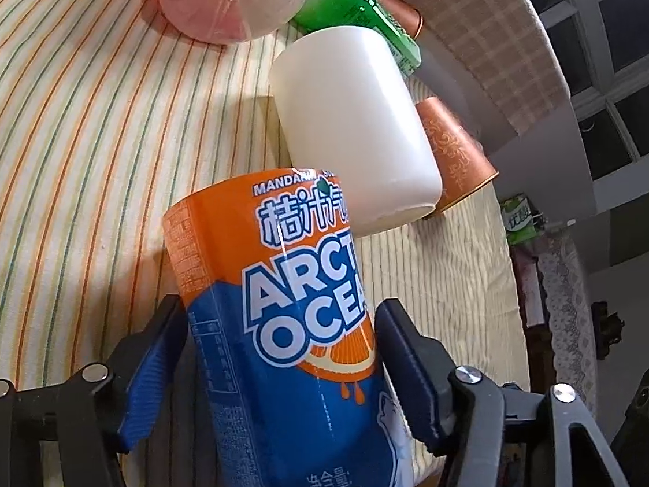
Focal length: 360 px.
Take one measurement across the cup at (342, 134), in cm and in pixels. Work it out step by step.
True size ≈ 6.7 cm
Opposite edges: (290, 156), (413, 107)
Size in the image = √((413 - 290)² + (156 - 107)²) = 132 px
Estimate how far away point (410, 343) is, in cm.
9.0
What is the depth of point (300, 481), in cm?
7.5
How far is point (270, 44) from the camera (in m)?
0.23
